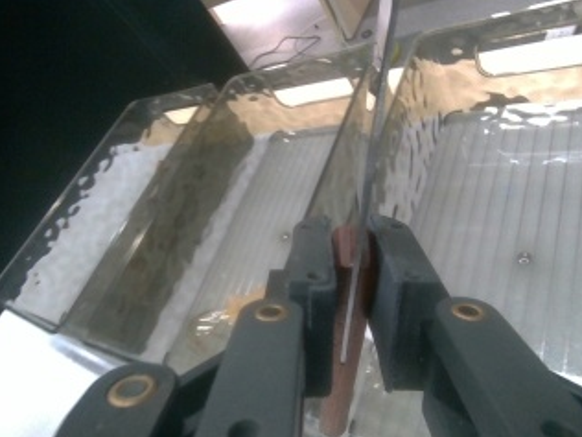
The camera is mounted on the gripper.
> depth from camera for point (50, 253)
~43.0 centimetres
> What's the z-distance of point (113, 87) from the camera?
~130.9 centimetres
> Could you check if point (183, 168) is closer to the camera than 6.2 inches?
No
